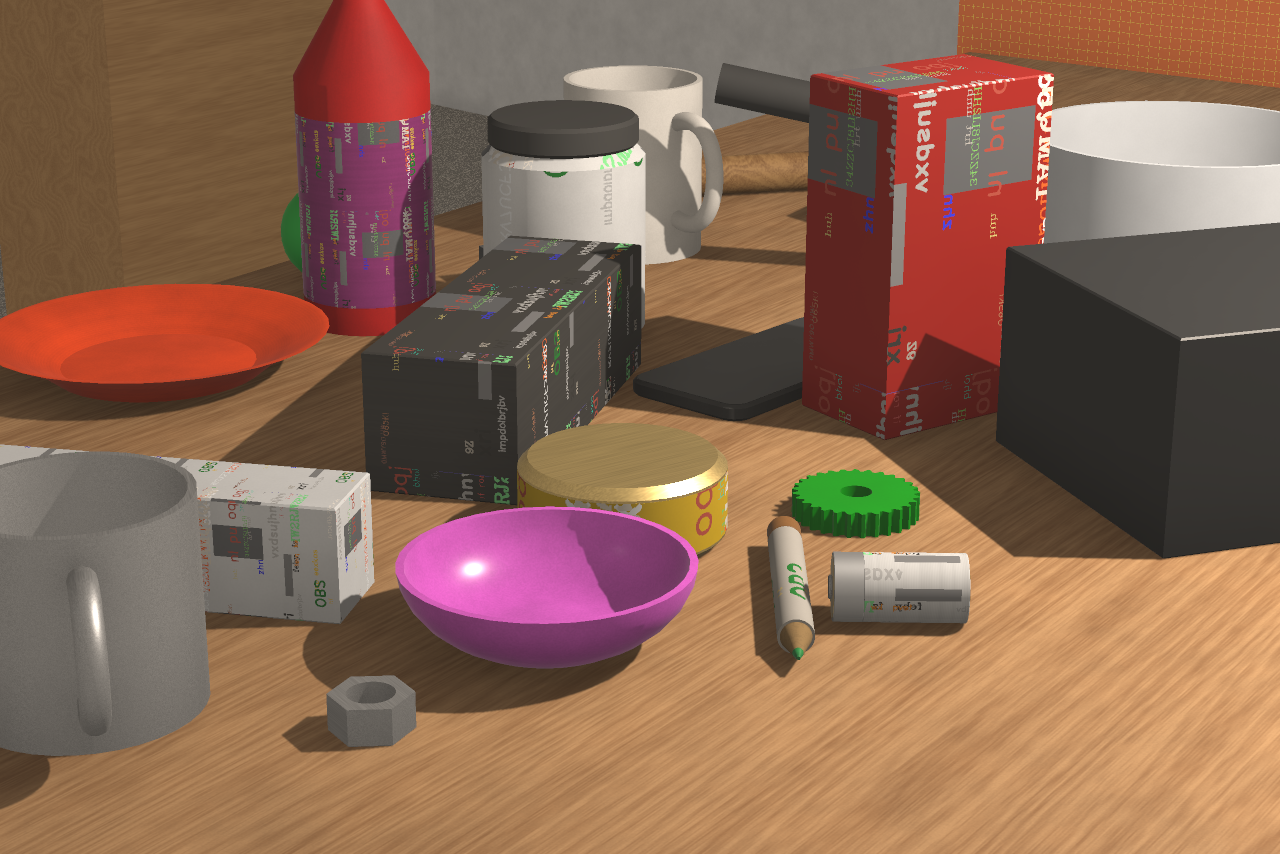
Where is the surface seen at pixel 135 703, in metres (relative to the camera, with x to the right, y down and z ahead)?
(-0.166, 0.091, 0.759)

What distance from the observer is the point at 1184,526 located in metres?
0.914

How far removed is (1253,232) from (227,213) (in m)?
2.738

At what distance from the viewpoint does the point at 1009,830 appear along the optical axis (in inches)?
27.98

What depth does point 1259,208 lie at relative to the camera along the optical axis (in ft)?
3.795

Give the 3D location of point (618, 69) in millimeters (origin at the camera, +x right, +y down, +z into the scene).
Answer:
(-13, -213, 1373)

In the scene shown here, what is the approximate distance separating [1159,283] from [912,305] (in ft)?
0.395

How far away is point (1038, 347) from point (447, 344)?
0.836ft

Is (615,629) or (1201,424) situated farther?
(1201,424)

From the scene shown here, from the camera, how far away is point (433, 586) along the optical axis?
85.2 cm

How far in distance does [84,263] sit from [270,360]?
246.9cm

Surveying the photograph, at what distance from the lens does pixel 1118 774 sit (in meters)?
0.745

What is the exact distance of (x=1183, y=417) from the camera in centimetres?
89.7

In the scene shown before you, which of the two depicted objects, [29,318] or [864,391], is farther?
[29,318]

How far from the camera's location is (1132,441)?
0.928 meters

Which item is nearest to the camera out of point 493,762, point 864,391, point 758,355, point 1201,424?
point 493,762

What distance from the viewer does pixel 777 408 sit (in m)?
1.091
